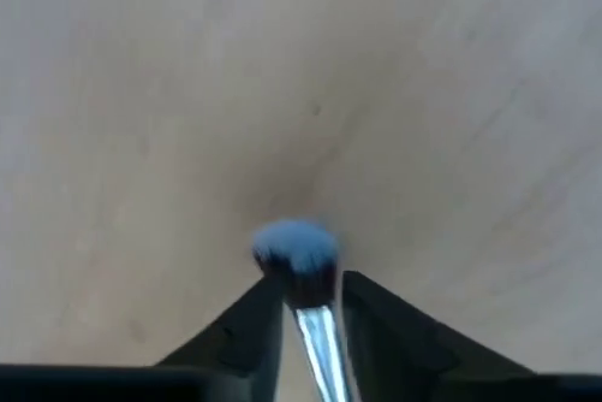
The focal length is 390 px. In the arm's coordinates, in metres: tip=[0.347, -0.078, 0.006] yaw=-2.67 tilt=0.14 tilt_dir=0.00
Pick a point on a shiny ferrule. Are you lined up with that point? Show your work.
Shiny ferrule: pixel (315, 327)
Going straight down, the gripper lands at: (301, 282)
Offset right in the picture ~ 0.004 m
Offset up in the picture ~ -0.014 m
Picture right, in the arm's axes = (cos(yaw), sin(yaw)) = (cos(-2.67), sin(-2.67)) = (-0.891, -0.454)
Picture up, in the arm's axes = (-sin(yaw), cos(yaw)) = (0.454, -0.891)
Move = offset right * picture right + offset up * picture up = 0.004 * (-0.891, -0.454) + (-0.014) * (0.454, -0.891) = (-0.010, 0.011) m
Target = tip + move = (0.347, -0.078) + (-0.010, 0.011) = (0.337, -0.067) m
Distance to move = sqrt((-0.010)**2 + 0.011**2) = 0.015 m
Lined up (within 0.02 m)? 0.015 < 0.02, so yes
